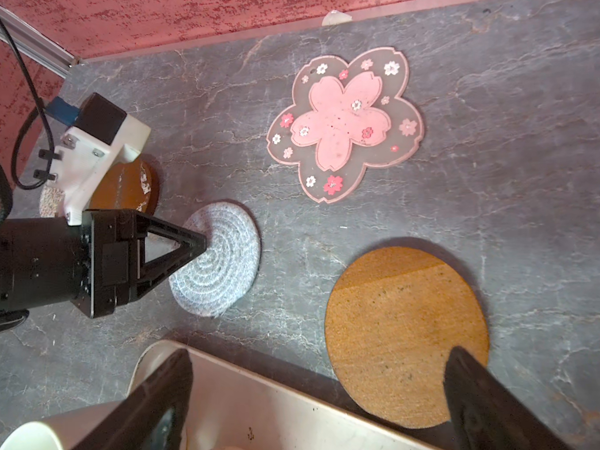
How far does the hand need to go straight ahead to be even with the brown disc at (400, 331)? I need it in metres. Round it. 0.09 m
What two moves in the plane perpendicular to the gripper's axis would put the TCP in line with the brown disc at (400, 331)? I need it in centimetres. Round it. right 6 cm / down 8 cm
